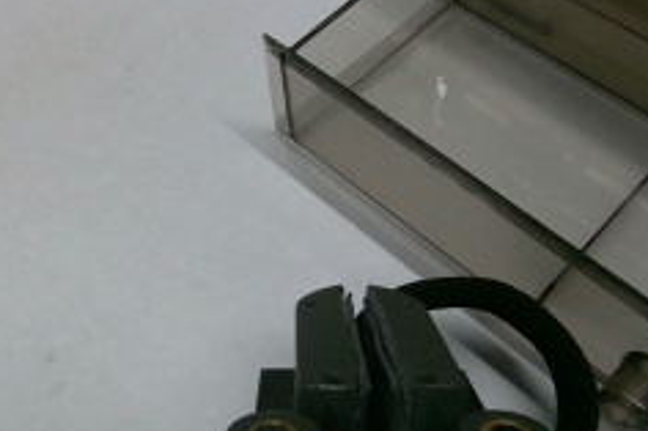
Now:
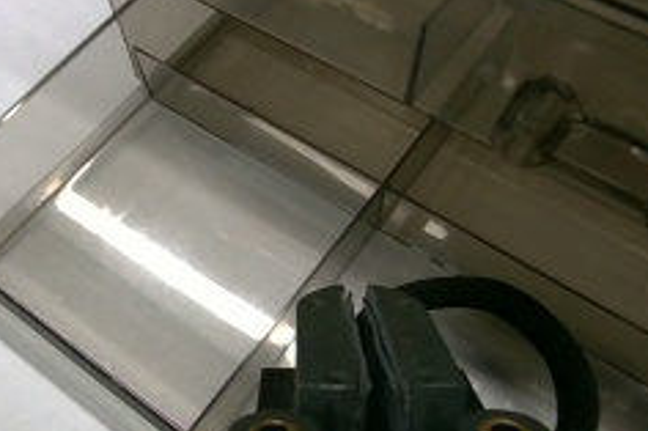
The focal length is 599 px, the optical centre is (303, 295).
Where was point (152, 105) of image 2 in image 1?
[451, 11]
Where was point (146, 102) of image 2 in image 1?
[446, 9]
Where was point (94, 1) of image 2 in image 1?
out of view
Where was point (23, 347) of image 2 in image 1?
[343, 206]
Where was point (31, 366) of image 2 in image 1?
[352, 223]
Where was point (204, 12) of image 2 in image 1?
out of view
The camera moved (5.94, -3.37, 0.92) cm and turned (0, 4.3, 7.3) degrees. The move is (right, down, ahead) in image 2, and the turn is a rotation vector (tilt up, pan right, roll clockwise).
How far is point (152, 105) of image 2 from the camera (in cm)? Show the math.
In image 1: (451, 11)
Lens distortion: small
Corrected for the turn = (451, 11) rotated by (0, -4.3, -7.3) degrees = (368, 1)
Parallax in x = 368 - 152 = 216 px
Pixels from centre = 368 - 303 = 65 px
Depth = (focal length × move right - pixels from centre × move ahead) / parallax = (599 × 5.94 - 65 × 0.92) / 216 = (3558.06 - 59.8) / 216 = 3498.26 / 216 = 16.2 cm
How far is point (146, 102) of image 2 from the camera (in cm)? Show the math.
In image 1: (446, 9)
Lens distortion: small
Corrected for the turn = (446, 9) rotated by (0, -4.3, -7.3) degrees = (363, 0)
Parallax in x = 363 - 146 = 217 px
Pixels from centre = 363 - 303 = 60 px
Depth = (focal length × move right - pixels from centre × move ahead) / parallax = (599 × 5.94 - 60 × 0.92) / 217 = (3558.06 - 55.2) / 217 = 3502.86 / 217 = 16.1 cm
